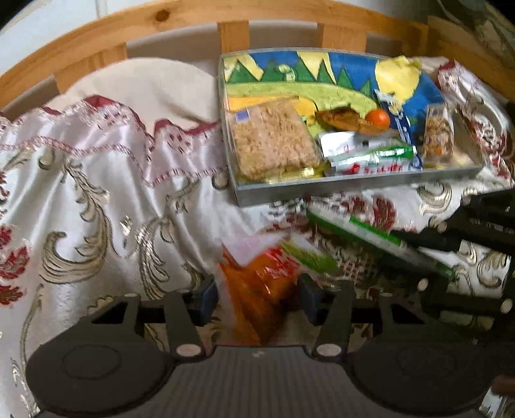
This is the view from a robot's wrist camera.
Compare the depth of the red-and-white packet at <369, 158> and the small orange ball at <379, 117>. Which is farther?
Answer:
small orange ball
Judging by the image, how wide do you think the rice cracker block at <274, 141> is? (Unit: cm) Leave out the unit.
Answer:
7.4
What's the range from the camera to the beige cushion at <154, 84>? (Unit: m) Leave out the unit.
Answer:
0.254
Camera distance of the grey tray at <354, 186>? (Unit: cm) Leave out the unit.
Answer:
21.9
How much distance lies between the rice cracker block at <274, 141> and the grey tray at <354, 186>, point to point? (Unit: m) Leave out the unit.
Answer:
0.090
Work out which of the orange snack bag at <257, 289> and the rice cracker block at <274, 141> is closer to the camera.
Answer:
orange snack bag
